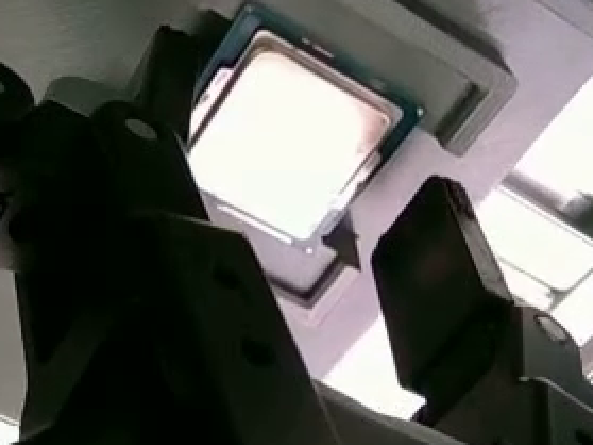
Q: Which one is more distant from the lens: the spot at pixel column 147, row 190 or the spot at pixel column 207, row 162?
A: Seen from the camera, of the spot at pixel column 147, row 190 and the spot at pixel column 207, row 162 the further one is the spot at pixel column 207, row 162.
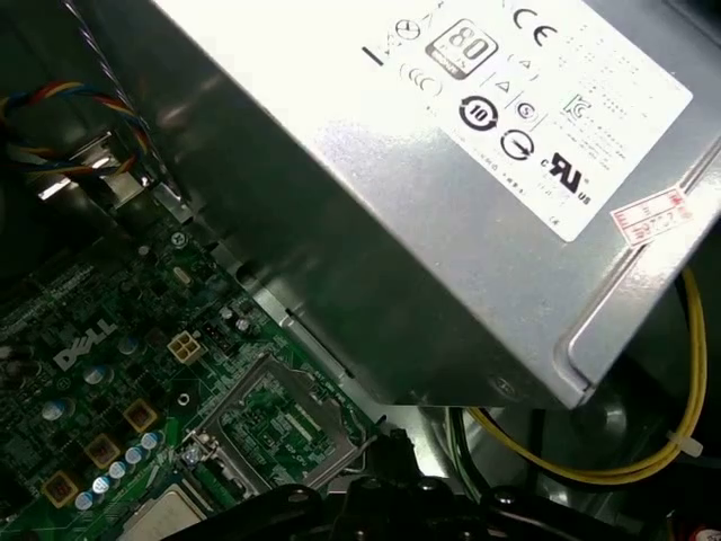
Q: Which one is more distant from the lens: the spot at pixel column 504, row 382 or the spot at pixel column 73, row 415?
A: Seen from the camera, of the spot at pixel column 504, row 382 and the spot at pixel column 73, row 415 the further one is the spot at pixel column 73, row 415.
